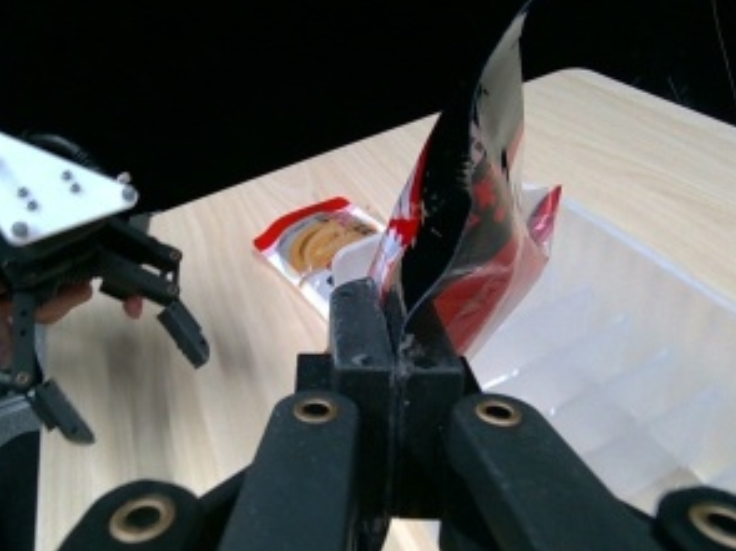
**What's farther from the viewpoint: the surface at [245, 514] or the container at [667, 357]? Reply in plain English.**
It's the container at [667, 357].

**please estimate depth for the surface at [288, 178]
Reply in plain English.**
541 mm, roughly.

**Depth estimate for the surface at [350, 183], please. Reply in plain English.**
516 mm.

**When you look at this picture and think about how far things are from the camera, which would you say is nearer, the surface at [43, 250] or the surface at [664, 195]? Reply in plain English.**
Closer: the surface at [43, 250]

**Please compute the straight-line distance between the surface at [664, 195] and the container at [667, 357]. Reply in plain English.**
I'd say 224 mm.

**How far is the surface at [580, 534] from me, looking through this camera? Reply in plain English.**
Close to 51 mm.

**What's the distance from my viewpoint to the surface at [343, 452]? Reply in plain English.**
I'd estimate 62 mm.

